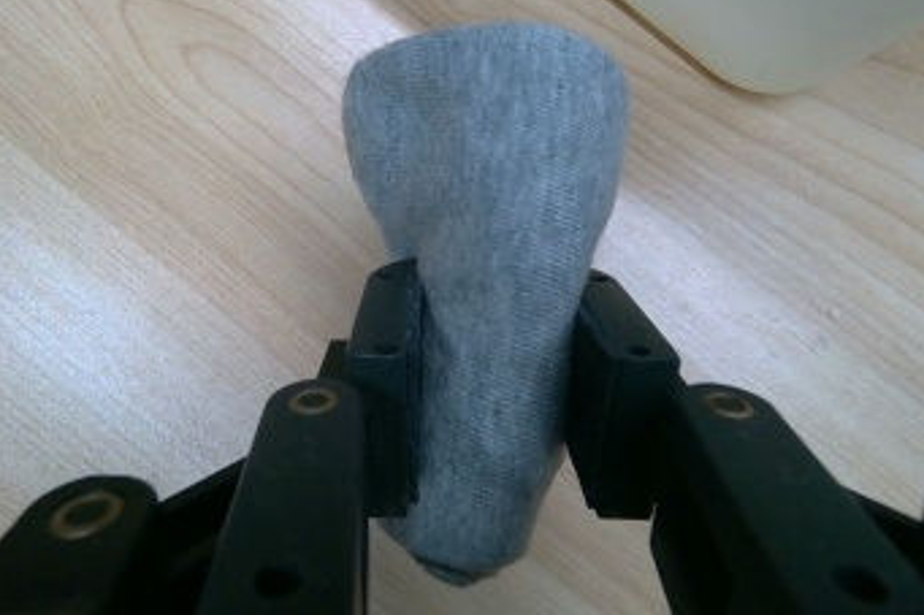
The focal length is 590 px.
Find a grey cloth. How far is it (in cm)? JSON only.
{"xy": [483, 107], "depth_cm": 7.8}
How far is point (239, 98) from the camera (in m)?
0.150
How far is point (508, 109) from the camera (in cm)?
7.7
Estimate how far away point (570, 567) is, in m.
0.141
